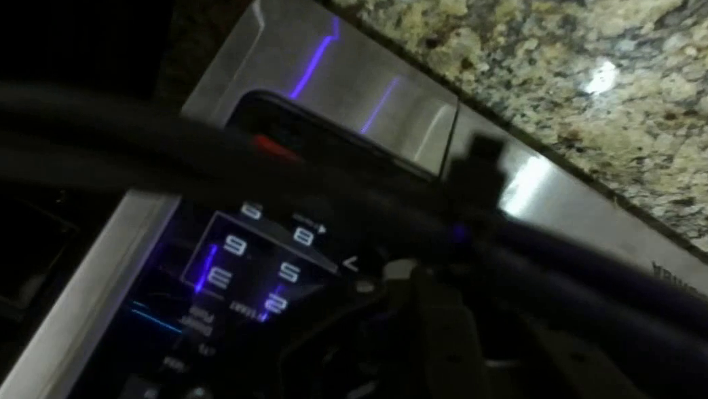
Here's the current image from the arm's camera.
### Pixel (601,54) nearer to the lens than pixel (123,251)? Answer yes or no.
No.

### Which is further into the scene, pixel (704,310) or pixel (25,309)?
Pixel (25,309).

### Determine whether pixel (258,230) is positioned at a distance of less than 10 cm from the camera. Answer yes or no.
No.

